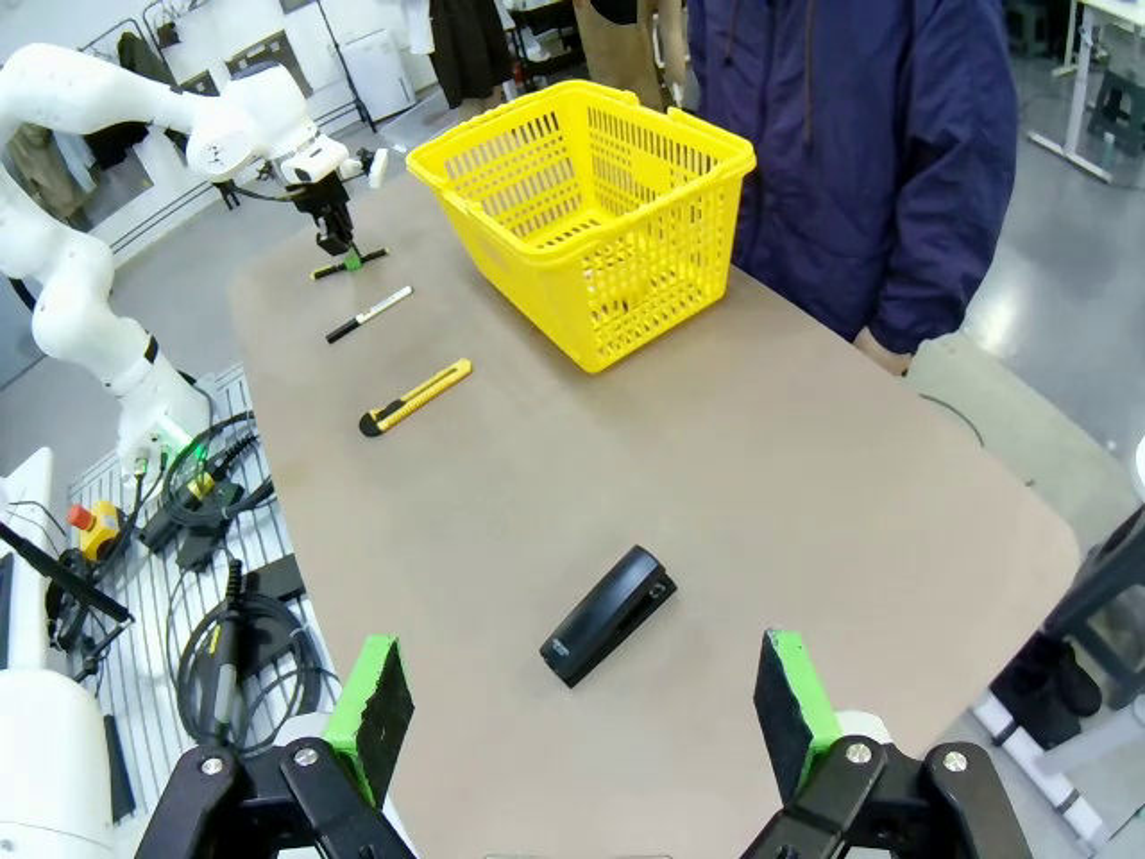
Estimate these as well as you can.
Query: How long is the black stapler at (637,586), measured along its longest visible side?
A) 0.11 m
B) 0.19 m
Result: A
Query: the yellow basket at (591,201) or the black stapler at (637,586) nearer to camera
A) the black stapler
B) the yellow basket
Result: A
